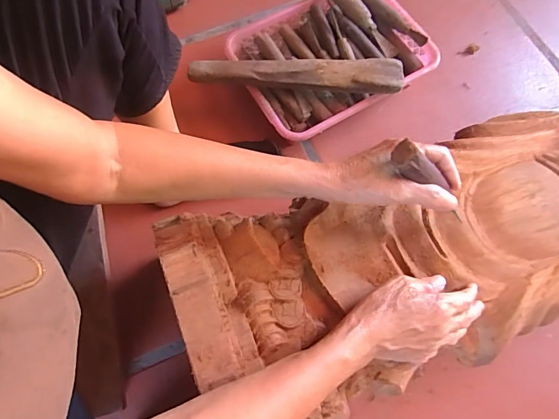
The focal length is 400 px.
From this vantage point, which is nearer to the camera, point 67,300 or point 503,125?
point 67,300

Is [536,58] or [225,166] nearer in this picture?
[225,166]

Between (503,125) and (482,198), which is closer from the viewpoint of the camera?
(482,198)

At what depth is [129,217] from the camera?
0.66 m

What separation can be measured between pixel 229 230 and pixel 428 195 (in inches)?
8.59

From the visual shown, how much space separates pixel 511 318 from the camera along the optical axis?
1.623ft

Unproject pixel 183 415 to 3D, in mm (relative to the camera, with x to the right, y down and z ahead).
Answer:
(-75, 157, 323)

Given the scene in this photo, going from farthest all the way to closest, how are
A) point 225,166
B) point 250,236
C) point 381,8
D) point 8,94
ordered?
point 381,8
point 250,236
point 225,166
point 8,94

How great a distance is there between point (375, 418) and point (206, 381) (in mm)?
326

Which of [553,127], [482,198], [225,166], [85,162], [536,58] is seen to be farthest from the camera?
[536,58]

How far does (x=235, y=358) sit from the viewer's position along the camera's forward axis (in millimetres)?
407

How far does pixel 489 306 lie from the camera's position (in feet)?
1.67

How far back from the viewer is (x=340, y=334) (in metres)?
0.39

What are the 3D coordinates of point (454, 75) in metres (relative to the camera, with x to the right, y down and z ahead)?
(0.331, -0.260, 0.775)

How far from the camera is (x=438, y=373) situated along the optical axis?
643mm

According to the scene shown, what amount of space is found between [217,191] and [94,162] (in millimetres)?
124

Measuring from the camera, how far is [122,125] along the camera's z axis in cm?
36.6

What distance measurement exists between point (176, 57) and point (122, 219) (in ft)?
1.04

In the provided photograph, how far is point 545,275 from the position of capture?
510 millimetres

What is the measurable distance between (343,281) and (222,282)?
0.13 metres

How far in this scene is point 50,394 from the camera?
252 millimetres

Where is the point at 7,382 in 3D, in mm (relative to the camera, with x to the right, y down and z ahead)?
(-157, 98, 230)

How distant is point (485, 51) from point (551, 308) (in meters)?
0.52
